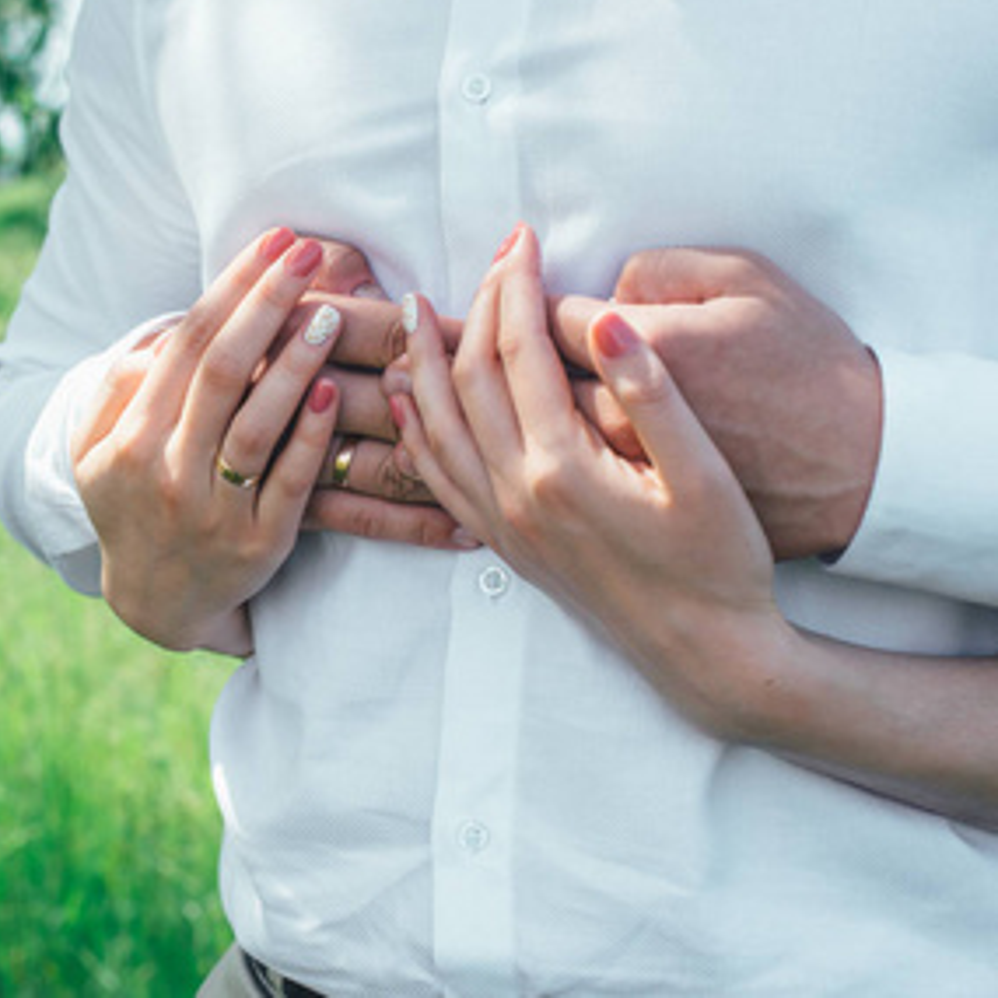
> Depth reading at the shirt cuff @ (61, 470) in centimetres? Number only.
79.1
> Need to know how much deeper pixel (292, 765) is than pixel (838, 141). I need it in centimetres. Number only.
9.8
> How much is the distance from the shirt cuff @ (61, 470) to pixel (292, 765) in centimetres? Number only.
13.2
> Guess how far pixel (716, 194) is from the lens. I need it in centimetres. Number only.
64.2
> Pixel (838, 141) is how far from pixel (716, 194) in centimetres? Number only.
3.4
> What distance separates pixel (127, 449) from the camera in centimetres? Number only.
72.2
